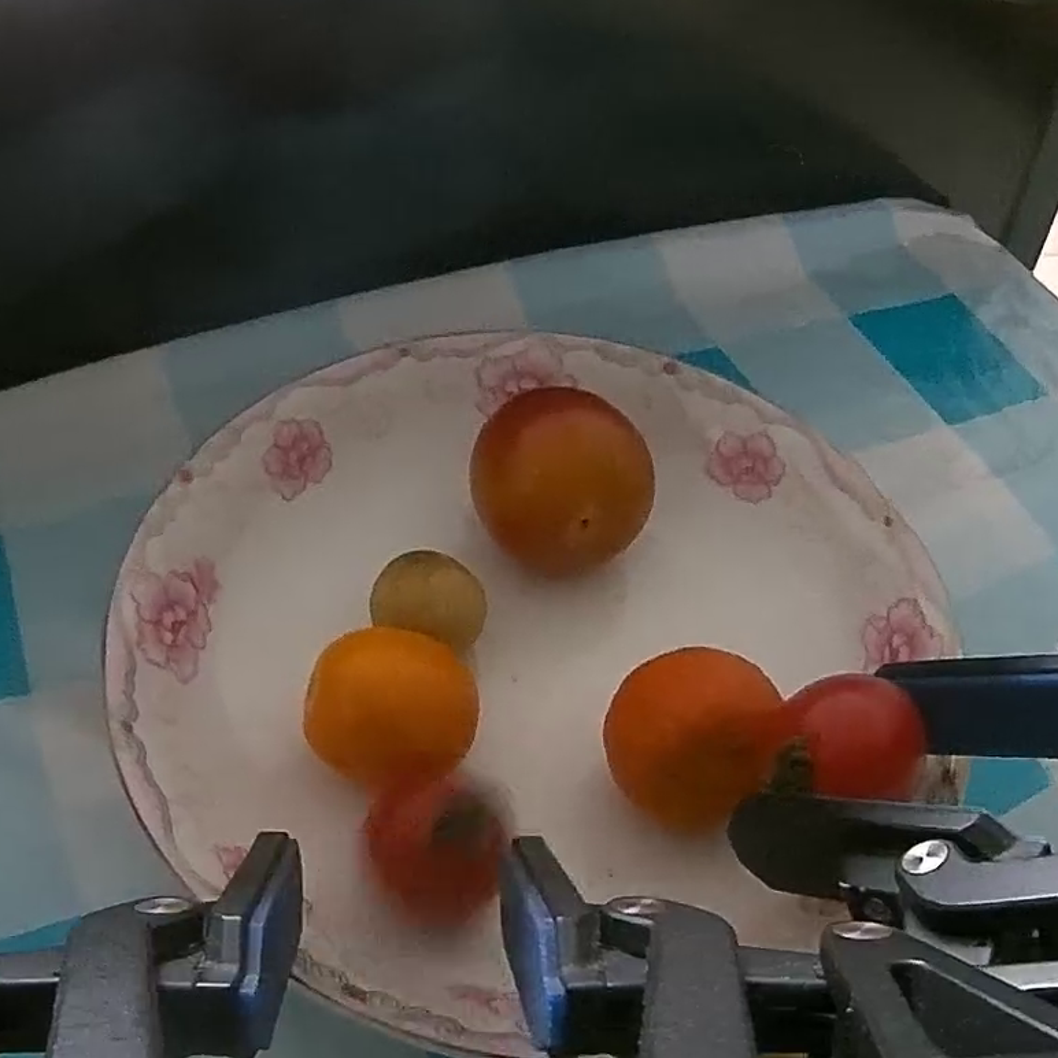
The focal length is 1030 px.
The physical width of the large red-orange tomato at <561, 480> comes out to 0.043 m.
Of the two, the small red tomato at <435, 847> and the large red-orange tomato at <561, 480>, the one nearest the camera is the small red tomato.
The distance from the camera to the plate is 0.244 m.
